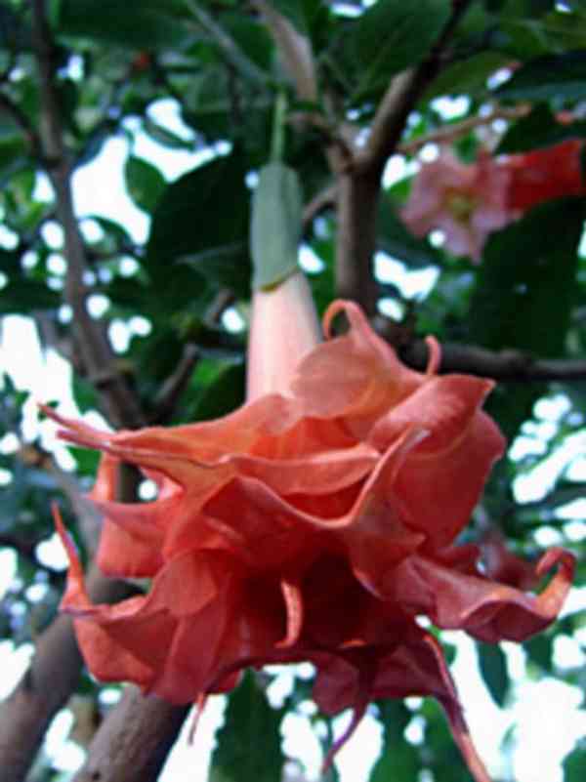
Prompt: Camera-to-ruffled petal seen at column 300, row 527 range?
[A] 8.6 inches
[B] 22.0 inches
[C] 13.7 inches
Response: B

Prompt: Can you tell if the dark green leaf seen at column 199, row 215 is more than 61 inches away from the camera?
[A] No
[B] Yes
Response: A

Prompt: need distance the green bud sheath seen at column 275, row 226 to the dark green leaf seen at column 199, row 215
[A] 14.7 inches
[B] 53.6 inches
[C] 28.1 inches
[D] 7.7 inches
Response: D

Prompt: How far does the green bud sheath seen at column 275, row 226 lie from the point of view of this shot?
[A] 29.0 inches
[B] 14.1 inches
Response: A

Prompt: Where along the depth axis is the thick branch seen at column 356, row 238, counting from the camera?
[A] 126.5 inches
[B] 15.8 inches
[C] 31.6 inches
[D] 63.3 inches
Response: C

Prompt: From the camera's point of view, which is nearer: the point at column 400, row 549 or the brown branch seen at column 462, row 128?
[A] the brown branch seen at column 462, row 128
[B] the point at column 400, row 549
Response: B

Prompt: Guess how far the small pink flower seen at column 459, row 202 is from the lens.
[A] 45.5 inches
[B] 24.2 inches
Response: A

